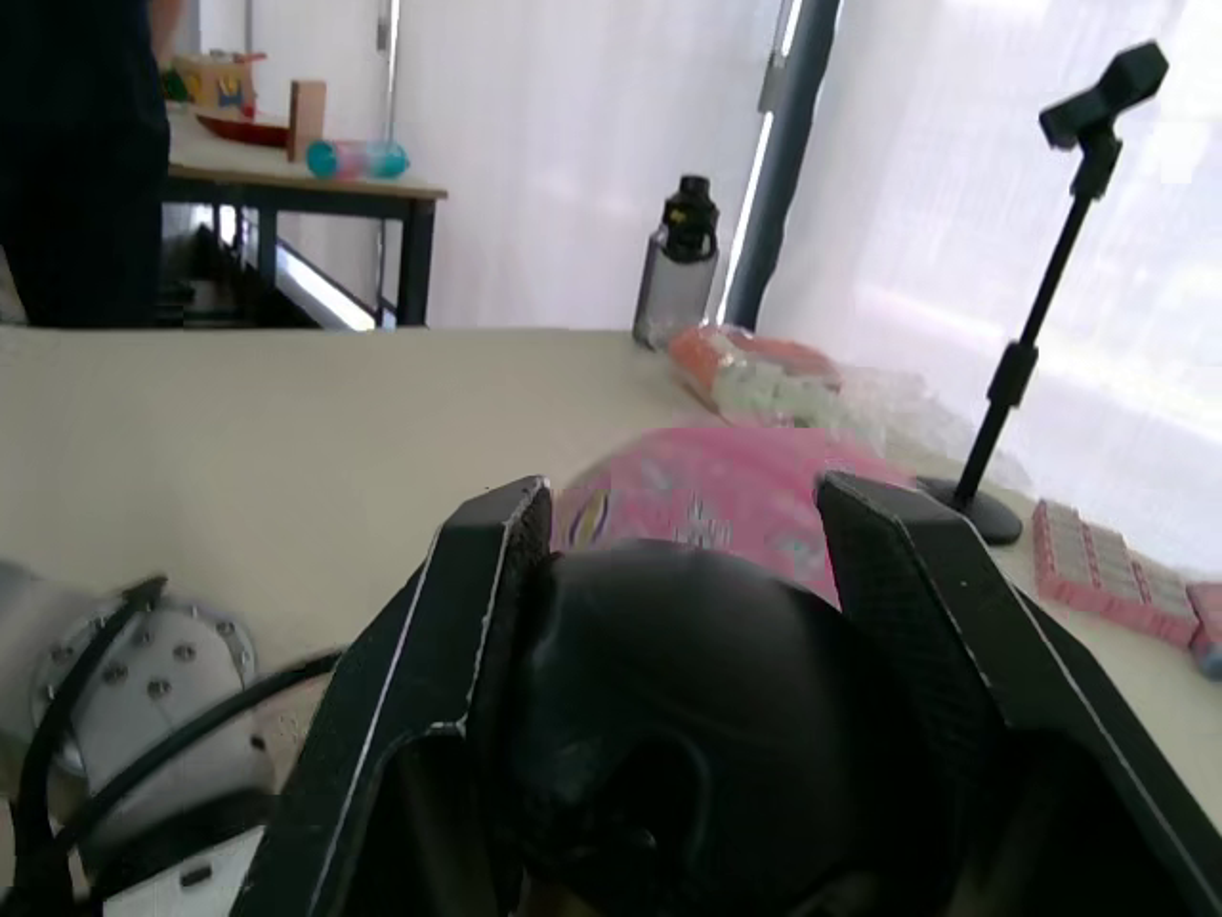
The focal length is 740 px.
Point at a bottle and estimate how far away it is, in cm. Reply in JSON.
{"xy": [680, 256], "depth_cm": 89.4}
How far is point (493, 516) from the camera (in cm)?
7.8
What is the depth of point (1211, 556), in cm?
70.5
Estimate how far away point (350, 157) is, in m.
1.464
